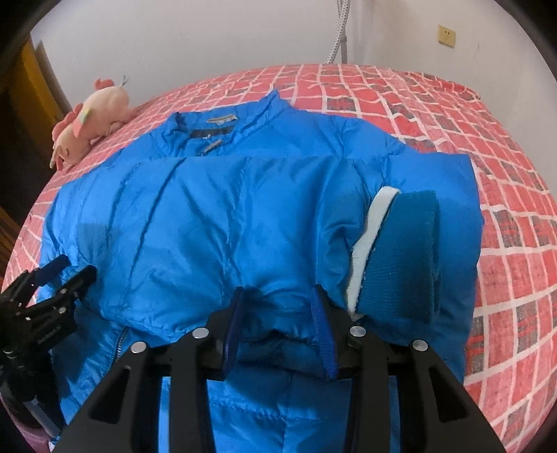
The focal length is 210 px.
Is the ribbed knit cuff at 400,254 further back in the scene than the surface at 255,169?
nope

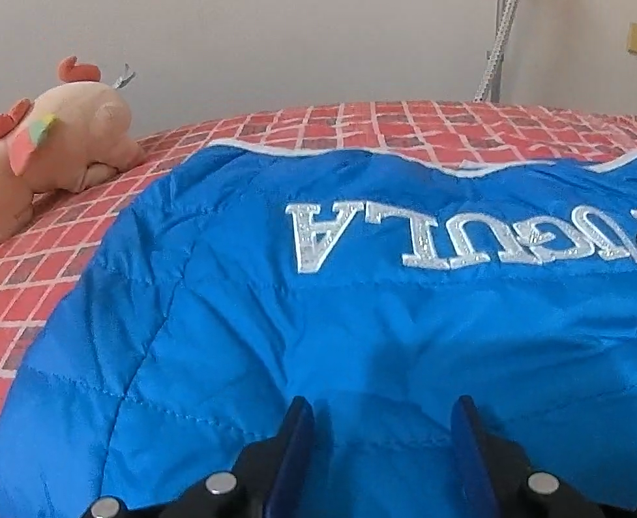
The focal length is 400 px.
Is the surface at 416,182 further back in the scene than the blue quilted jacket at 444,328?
yep

